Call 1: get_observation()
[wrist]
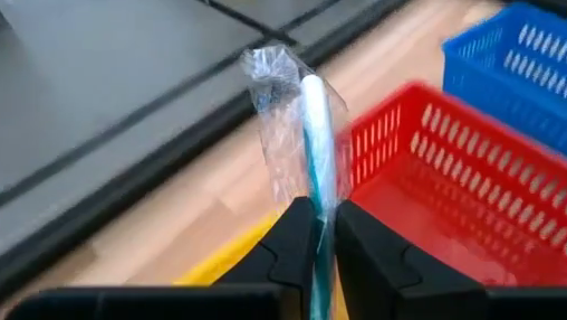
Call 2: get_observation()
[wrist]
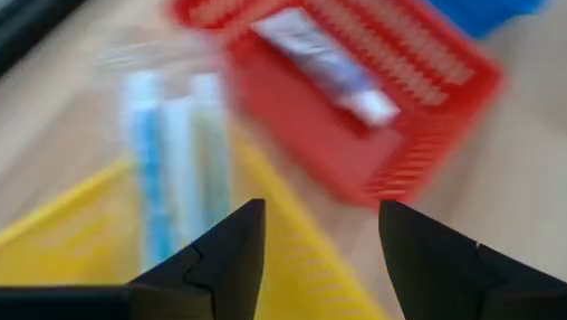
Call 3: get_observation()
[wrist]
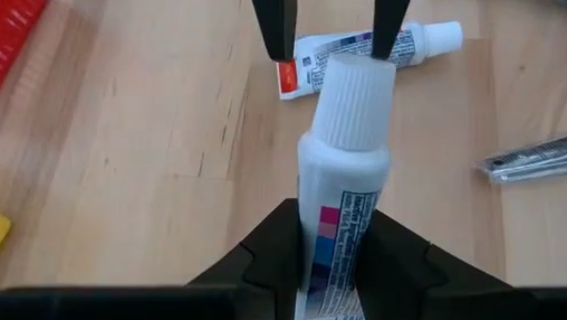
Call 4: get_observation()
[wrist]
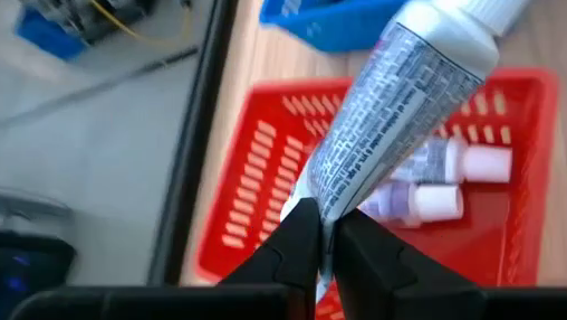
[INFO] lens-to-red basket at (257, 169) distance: 22 centimetres
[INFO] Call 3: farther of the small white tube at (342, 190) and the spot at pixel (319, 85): The spot at pixel (319, 85)
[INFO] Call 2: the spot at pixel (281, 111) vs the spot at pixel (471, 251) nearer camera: The spot at pixel (471, 251)
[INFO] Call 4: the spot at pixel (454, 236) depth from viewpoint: 17 centimetres
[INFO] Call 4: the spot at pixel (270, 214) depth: 23 centimetres
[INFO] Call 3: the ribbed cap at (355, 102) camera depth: 8 centimetres
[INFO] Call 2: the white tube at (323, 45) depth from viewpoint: 23 centimetres
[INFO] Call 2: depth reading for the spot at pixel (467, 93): 21 centimetres
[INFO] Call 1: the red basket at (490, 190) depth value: 23 centimetres
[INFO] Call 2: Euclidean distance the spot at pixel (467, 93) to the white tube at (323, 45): 9 centimetres
